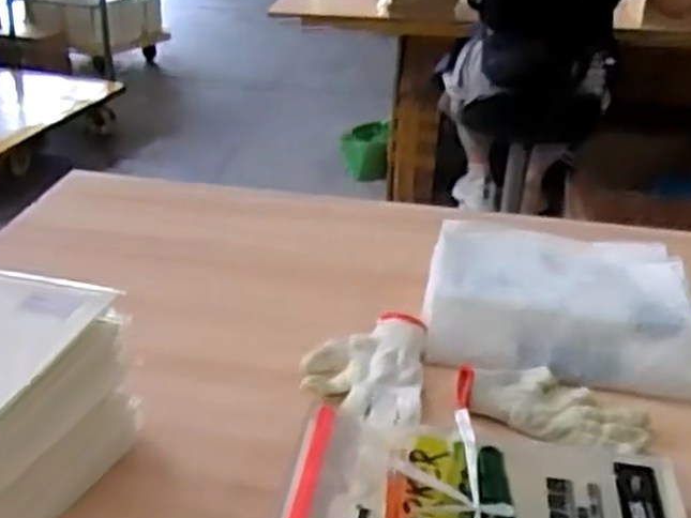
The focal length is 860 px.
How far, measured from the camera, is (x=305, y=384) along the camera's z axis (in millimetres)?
927

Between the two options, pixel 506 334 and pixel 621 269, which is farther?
pixel 621 269

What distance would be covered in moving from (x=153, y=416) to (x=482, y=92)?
163.2cm

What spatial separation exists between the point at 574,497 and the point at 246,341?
44.4 centimetres

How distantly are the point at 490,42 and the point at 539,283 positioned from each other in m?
1.33

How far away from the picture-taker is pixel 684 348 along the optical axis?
990 mm

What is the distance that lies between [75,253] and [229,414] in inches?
17.24

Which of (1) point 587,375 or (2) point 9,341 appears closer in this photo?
(2) point 9,341

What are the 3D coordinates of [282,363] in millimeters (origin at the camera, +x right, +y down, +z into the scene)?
(-77, 123, 1009)

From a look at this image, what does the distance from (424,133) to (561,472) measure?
2138 mm

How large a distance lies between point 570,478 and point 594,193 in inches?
70.67

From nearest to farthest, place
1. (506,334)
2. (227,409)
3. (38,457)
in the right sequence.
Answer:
1. (38,457)
2. (227,409)
3. (506,334)

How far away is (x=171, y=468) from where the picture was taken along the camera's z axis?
0.81m

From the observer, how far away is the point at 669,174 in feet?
8.10

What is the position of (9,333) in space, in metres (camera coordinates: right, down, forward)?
(-0.335, 0.074, 0.819)

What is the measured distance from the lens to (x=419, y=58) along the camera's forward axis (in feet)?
8.97

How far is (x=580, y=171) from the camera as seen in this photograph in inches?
99.03

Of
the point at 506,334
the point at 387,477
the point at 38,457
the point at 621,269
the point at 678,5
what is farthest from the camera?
the point at 678,5

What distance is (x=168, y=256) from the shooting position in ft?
3.98

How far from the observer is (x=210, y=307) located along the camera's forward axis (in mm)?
1121

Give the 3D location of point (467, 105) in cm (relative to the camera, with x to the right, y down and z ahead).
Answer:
(31.7, -41.1, 235.6)

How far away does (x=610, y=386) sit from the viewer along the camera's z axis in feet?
3.19

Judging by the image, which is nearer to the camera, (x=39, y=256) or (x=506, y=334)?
(x=506, y=334)
